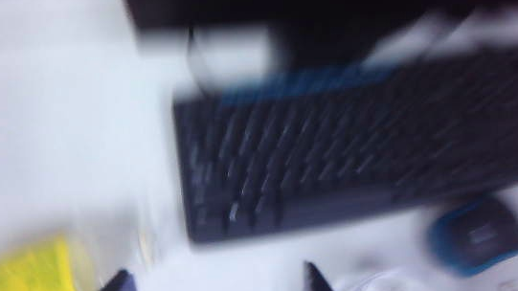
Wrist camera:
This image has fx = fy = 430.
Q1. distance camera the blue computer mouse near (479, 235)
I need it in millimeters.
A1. Roughly 374 mm.

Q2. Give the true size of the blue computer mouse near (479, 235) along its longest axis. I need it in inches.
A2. 3.0 in.

